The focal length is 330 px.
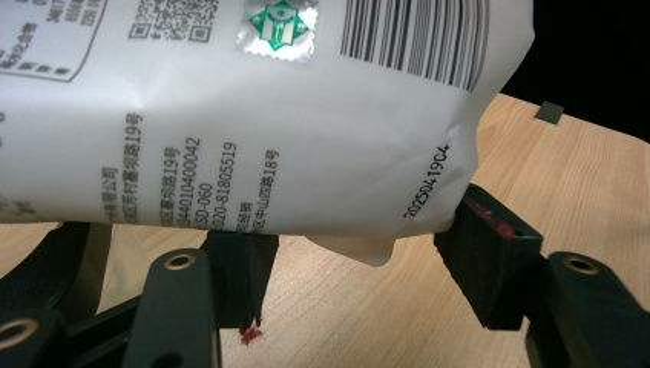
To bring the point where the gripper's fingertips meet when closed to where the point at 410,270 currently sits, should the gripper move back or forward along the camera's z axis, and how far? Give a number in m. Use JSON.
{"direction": "forward", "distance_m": 0.067}

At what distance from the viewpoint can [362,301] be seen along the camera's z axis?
0.17m

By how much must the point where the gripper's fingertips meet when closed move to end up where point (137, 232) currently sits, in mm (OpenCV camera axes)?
(-116, 20, 74)

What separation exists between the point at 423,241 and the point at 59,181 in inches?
7.10

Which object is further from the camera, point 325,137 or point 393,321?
point 393,321

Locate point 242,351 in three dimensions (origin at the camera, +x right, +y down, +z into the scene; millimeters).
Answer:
(-35, 72, 143)

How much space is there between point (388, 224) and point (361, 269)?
0.12 metres

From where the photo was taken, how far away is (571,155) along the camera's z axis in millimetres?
280

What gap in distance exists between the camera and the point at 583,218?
0.22m

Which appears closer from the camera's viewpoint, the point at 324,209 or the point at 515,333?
the point at 324,209

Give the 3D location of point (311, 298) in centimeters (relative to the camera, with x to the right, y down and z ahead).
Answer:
(-0.7, 5.6, 16.4)

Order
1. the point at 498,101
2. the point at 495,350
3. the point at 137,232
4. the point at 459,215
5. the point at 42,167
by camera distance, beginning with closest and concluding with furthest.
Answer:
the point at 42,167 → the point at 459,215 → the point at 495,350 → the point at 137,232 → the point at 498,101

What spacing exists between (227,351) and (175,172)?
0.12 meters

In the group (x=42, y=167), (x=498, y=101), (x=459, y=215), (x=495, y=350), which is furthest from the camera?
(x=498, y=101)

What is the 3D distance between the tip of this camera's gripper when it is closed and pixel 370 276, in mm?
76

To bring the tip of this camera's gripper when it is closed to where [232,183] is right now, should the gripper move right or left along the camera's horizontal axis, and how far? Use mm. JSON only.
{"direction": "left", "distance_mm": 25}

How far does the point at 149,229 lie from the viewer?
19.0 cm

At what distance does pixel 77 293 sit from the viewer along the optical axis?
0.07 metres

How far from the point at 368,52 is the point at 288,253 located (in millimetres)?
145

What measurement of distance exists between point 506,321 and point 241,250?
0.06 meters

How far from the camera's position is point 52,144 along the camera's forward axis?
4.8 centimetres

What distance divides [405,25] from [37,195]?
6.4 centimetres

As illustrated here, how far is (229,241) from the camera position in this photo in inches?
2.36

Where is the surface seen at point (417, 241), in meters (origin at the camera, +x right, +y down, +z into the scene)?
(0.055, 0.034, 0.197)

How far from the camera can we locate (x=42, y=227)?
0.608 ft

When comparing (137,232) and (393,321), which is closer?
(393,321)

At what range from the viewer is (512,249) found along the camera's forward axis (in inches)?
2.63
